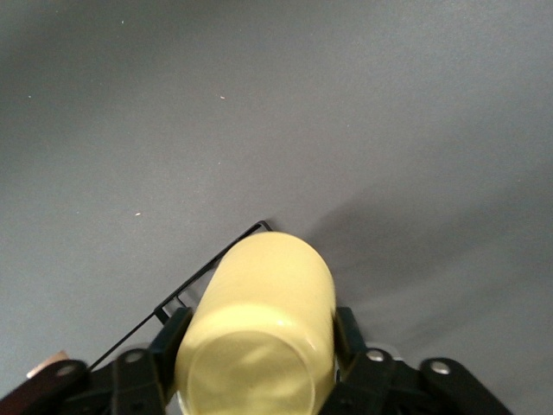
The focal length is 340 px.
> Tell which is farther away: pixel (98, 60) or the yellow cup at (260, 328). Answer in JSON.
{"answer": "pixel (98, 60)"}
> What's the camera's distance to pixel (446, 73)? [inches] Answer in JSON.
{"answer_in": 10.2}
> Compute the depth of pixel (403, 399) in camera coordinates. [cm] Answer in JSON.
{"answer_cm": 10.1}
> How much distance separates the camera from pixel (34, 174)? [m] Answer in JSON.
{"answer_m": 0.313}
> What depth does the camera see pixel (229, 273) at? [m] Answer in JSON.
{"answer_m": 0.158}
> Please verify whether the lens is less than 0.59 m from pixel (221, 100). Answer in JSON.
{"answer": true}
